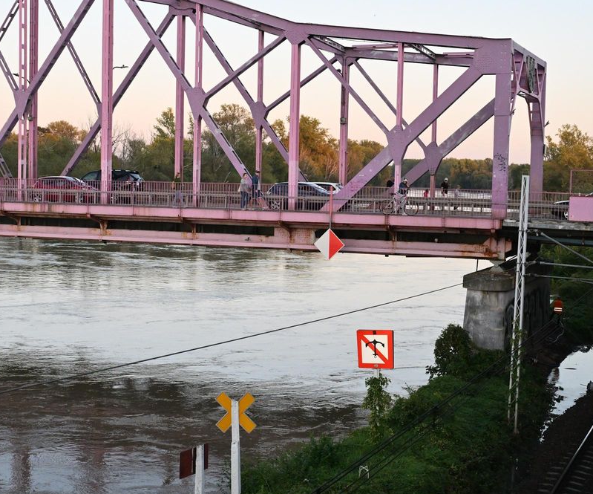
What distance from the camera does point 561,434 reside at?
88.0 ft

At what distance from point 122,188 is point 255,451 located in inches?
655

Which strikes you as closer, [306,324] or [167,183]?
[167,183]

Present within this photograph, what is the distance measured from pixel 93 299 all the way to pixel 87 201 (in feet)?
71.3

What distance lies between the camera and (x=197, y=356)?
38155 millimetres

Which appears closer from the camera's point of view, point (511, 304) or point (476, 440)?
point (476, 440)

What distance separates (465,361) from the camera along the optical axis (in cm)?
3018

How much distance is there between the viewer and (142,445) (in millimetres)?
25727

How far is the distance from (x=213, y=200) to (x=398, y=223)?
765 cm

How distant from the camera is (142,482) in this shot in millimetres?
22688

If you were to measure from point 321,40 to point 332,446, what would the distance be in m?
24.8

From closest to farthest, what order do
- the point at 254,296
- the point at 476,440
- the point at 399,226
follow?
the point at 476,440 → the point at 399,226 → the point at 254,296

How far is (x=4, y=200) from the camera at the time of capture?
33207 millimetres

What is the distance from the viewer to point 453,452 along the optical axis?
2321 centimetres

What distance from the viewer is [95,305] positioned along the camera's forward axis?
51.5 metres

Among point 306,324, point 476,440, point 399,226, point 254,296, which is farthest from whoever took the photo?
point 254,296

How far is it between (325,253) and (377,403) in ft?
25.6

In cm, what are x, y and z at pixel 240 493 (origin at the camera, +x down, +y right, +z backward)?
(520, -118, -1967)

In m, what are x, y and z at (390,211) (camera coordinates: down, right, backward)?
(-1.20, 3.14, -31.20)

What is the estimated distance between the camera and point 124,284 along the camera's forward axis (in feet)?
203

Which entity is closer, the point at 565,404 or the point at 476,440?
the point at 476,440

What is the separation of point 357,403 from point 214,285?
32955 millimetres

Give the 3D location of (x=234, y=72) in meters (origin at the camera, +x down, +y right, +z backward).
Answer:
(-6.53, -2.34, -34.68)
